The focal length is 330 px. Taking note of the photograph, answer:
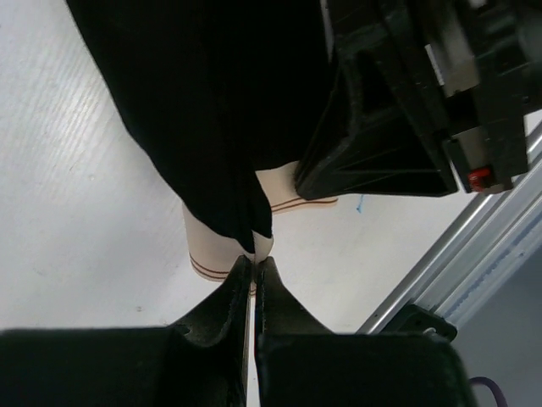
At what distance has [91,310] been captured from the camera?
0.669ft

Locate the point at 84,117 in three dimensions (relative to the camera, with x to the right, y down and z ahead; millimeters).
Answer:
(-92, -43, 157)

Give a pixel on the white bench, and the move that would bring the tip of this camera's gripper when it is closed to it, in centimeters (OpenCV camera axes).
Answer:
[76, 213], offset (-9.9, -2.1, 2.8)

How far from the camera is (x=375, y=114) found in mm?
108

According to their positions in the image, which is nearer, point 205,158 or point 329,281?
point 205,158

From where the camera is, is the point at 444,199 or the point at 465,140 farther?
the point at 444,199

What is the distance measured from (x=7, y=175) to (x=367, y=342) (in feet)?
0.626

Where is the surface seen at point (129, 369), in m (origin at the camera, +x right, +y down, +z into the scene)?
(-0.014, 0.015, 0.031)

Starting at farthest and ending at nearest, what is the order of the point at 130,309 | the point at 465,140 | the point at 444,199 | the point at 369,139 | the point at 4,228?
the point at 444,199 > the point at 130,309 > the point at 4,228 > the point at 369,139 > the point at 465,140

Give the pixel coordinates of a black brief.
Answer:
(195, 110)

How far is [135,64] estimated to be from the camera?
0.140 m

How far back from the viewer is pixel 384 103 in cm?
10.6

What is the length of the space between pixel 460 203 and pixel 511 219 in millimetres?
56

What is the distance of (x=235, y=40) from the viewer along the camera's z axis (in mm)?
154

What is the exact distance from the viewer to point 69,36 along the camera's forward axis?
0.142m

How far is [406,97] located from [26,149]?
169 millimetres

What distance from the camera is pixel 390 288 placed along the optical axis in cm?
26.7

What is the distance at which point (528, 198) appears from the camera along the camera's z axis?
25.9 cm
